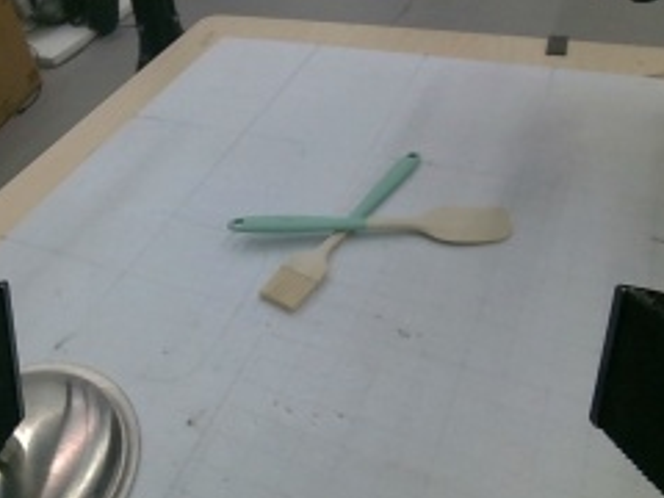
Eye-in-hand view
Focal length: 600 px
[request] Estimate, in the real 3D scene, the distance from point (457, 159) to point (45, 112). Measure in millimeters. Roughly is fine. Spell it out.
[reply] One thousand seven hundred sixty-nine millimetres
[request] Is the distance from the camera to point (457, 159) smaller than the distance from the camera to point (316, 421)?
[reply] No
[request] From the camera, how far is point (255, 6)? Measure in millimeters. Roughly is fine. Spell it out.
[reply] Two thousand three hundred fifty-eight millimetres
[request] Find the difference in distance from the camera, point (521, 1) versus point (45, 112). Measure in millimeters. Roughly is fine. Spell it out.
[reply] Three hundred forty millimetres
[request] camera to point (529, 170) distance pls
Measure in millimeters. Roughly is fine. Spell it out.
[reply] Five hundred eighteen millimetres
[request] Find the depth of point (385, 416). Measure in millimeters. Roughly is fine. Spell it out.
[reply] Three hundred forty-nine millimetres
